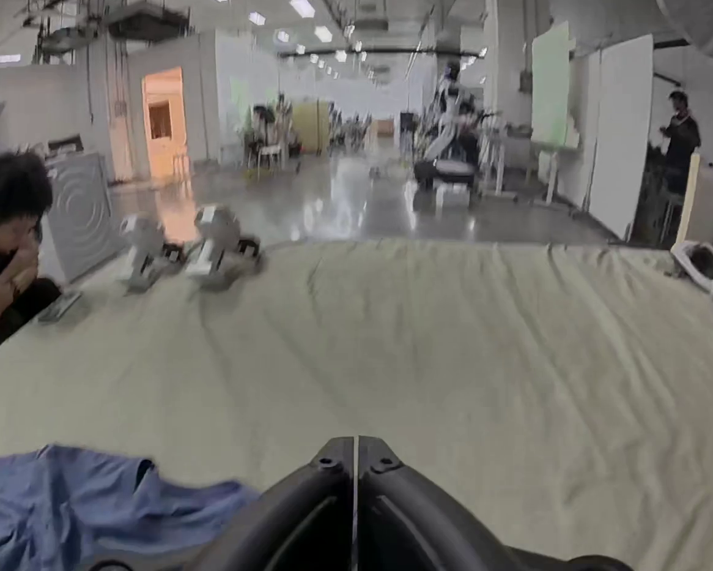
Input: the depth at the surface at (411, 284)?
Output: around 0.729 m
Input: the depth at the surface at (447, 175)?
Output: around 3.607 m
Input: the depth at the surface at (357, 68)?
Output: around 6.043 m
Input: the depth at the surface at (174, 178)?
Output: around 5.618 m
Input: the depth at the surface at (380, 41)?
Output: around 5.904 m
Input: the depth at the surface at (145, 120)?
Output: around 5.632 m
